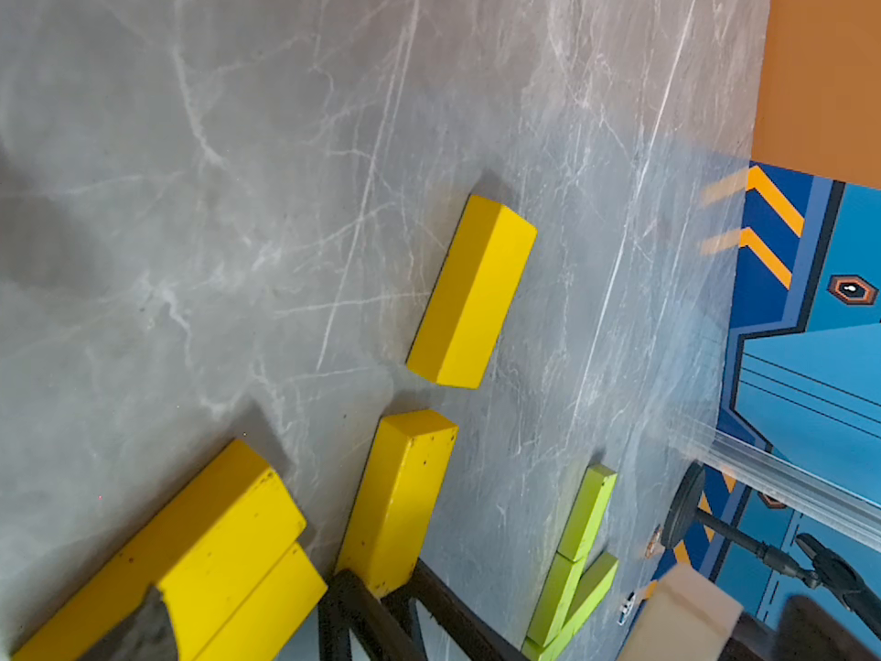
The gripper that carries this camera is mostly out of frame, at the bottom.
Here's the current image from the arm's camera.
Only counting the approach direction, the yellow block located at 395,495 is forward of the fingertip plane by 9.2 centimeters.
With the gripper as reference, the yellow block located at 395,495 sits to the left.
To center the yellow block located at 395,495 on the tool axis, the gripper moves 2.8 centimeters left and 6.4 centimeters down.
